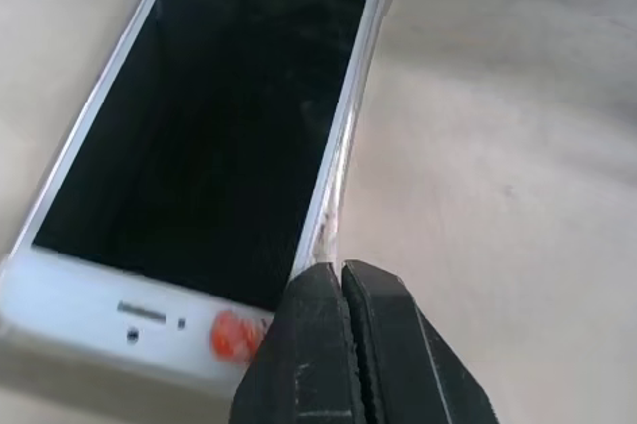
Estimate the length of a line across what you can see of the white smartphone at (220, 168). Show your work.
True size ≈ 5.7 cm
Opposite edges: (91, 97), (319, 223)
Size in pixels = √((319 - 91)² + (223 - 97)²) = 260 px
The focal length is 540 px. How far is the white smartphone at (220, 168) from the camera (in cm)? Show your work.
Depth = focal length × true size / size in pixels = 540 × 5.7 / 260 = 11.8 cm
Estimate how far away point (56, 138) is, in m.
0.11
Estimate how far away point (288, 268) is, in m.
0.10
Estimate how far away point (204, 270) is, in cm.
9.8
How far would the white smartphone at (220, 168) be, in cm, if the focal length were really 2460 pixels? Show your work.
Depth = focal length × true size / size in pixels = 2460 × 5.7 / 260 = 53.9 cm
